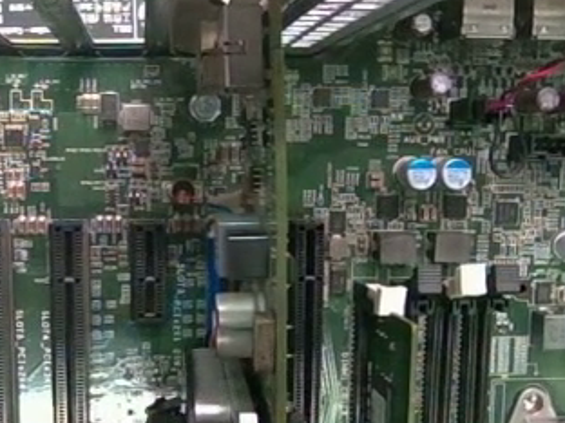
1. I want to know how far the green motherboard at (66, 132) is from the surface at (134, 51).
2.8 cm
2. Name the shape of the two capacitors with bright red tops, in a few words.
They're round, but the tops are blue.
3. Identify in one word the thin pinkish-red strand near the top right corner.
Wire
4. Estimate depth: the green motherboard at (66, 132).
18.0 cm
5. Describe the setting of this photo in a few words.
Inside a computer
